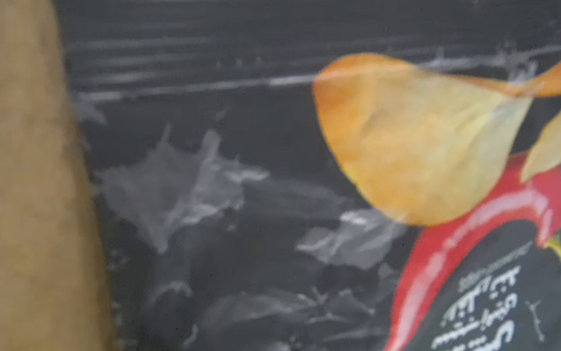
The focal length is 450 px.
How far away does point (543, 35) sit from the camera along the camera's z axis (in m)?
0.110

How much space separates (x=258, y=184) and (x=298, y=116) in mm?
13

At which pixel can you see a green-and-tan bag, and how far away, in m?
(41, 247), 0.069 m

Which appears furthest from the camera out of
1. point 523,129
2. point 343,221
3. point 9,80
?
point 523,129

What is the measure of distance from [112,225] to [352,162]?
4.6 centimetres

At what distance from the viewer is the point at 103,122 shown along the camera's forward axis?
0.067 meters

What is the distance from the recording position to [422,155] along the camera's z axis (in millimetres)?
97

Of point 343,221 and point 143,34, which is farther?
point 343,221

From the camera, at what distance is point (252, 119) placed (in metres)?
0.078

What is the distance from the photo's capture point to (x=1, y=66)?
65 millimetres

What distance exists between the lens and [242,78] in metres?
0.076

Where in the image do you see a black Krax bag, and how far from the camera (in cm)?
(376, 282), 9.7 cm

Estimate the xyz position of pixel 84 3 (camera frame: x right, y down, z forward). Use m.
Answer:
(-0.029, -0.023, 0.066)

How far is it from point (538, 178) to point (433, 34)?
46 mm

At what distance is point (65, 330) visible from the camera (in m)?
0.072

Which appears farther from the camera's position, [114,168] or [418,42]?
[418,42]

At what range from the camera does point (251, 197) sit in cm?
8.1

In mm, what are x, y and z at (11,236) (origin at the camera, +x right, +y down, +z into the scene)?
(-44, 9, 67)
